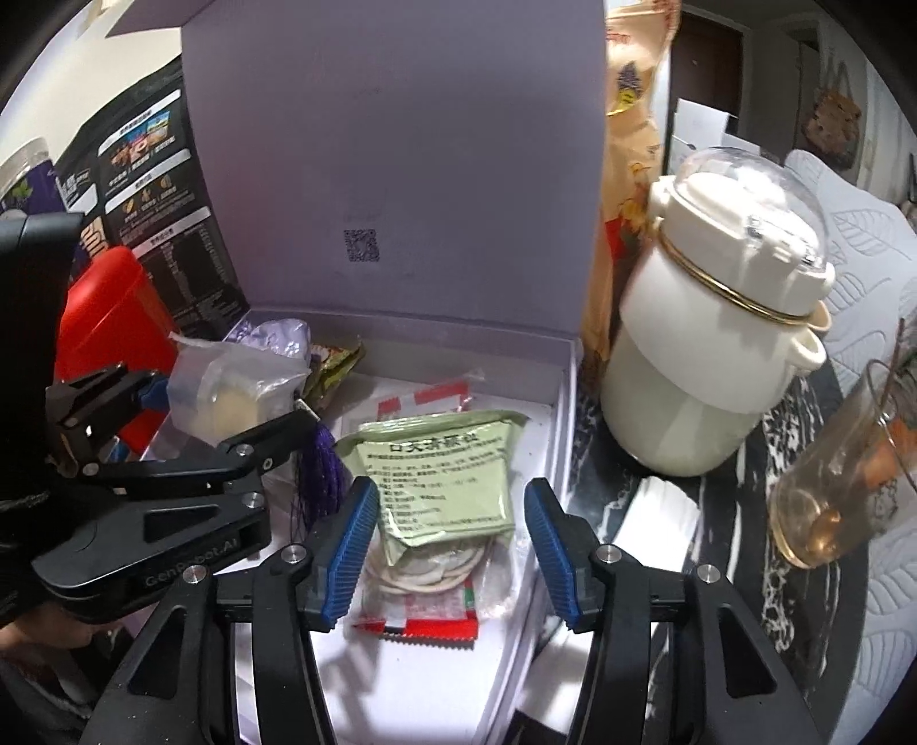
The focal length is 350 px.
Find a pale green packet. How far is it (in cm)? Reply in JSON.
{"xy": [437, 469], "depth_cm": 12.9}
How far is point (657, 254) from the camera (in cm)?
11.9
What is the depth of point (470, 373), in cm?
20.6
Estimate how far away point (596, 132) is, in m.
0.097
